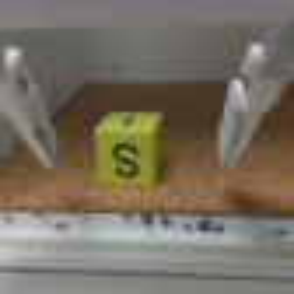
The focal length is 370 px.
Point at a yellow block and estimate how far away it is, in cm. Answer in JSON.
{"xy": [127, 145], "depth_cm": 20.9}
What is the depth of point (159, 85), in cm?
45.8
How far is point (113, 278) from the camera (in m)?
0.17
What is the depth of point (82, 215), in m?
0.20
